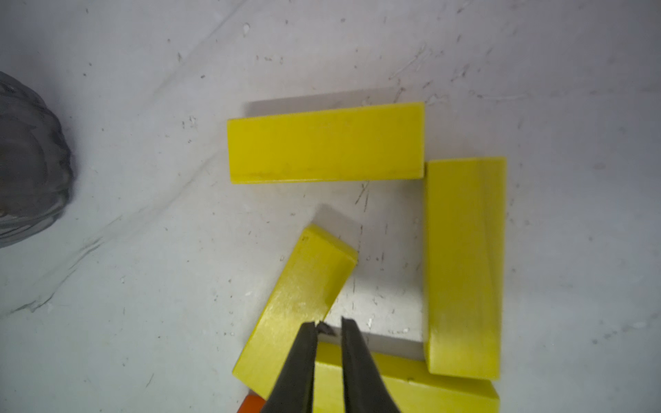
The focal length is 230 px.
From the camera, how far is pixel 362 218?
4.64 inches

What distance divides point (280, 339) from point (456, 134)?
0.126m

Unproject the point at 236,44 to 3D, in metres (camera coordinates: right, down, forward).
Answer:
(-0.047, -0.078, 0.121)

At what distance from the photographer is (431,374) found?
0.360 feet

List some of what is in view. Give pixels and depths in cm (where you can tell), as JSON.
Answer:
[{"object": "crosswise yellow block", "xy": [325, 143], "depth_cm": 10.1}, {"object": "vase", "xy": [28, 161]}, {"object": "lengthwise yellow block", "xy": [465, 267], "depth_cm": 9.6}, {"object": "marble table", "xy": [143, 232], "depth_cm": 14.7}, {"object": "slanted yellow block", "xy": [304, 297], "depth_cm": 11.5}]

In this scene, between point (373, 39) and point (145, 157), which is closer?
point (373, 39)

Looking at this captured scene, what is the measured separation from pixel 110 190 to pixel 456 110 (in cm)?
20.4

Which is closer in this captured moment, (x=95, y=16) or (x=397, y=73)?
(x=397, y=73)

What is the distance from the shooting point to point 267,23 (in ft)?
0.382

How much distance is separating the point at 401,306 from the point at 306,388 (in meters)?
0.071

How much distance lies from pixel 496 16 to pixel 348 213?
0.332ft

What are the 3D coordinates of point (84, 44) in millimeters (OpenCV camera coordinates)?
(-147, -90, 140)

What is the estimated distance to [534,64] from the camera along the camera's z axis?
3.77 inches

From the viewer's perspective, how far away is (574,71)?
0.093 meters

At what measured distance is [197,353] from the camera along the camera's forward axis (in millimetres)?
149

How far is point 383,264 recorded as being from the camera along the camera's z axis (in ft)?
0.388

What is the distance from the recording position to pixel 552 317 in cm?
10.4
